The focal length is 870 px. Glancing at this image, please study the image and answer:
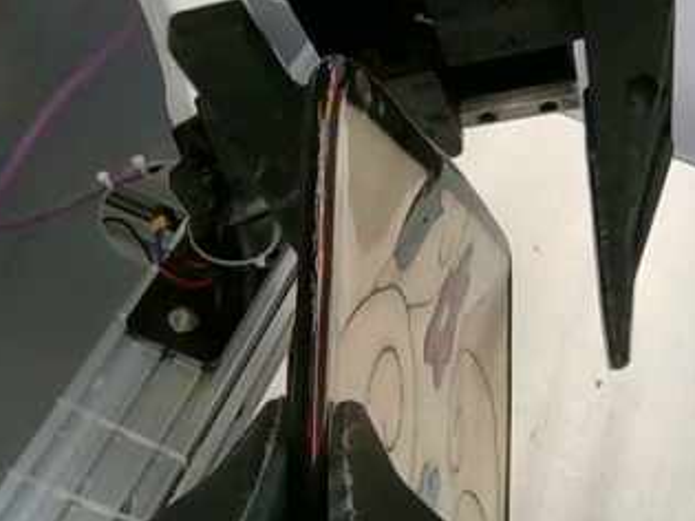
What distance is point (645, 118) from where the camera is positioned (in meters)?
0.220

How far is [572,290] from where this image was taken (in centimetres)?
65.6

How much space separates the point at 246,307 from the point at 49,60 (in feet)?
0.956

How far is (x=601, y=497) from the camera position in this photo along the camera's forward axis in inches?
21.85

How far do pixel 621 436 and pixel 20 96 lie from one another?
1.723 ft

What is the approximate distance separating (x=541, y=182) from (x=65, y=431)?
0.420 meters

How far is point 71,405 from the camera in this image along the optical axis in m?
0.547

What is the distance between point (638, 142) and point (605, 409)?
0.410 meters

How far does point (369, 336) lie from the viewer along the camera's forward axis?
0.481ft

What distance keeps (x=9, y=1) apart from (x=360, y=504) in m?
0.770

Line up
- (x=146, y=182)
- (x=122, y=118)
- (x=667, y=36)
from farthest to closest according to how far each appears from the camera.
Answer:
(x=122, y=118) > (x=146, y=182) > (x=667, y=36)

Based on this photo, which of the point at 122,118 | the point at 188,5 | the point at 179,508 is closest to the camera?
the point at 179,508

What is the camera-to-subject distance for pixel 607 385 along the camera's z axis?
608 mm

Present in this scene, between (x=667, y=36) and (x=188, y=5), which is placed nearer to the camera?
(x=667, y=36)

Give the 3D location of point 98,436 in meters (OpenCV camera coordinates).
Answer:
(-0.156, 0.110, 0.537)

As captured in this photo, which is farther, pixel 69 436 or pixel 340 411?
pixel 69 436

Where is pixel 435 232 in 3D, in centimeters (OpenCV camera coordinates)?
(1.9, -0.6, 19.0)

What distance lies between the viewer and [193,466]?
532 mm

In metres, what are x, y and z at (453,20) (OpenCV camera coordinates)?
(0.028, -0.063, 0.233)

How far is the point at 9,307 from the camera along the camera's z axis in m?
0.583

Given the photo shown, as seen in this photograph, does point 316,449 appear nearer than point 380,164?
Yes

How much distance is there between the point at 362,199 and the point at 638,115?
10.8cm

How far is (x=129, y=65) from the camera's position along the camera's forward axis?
2.409 feet
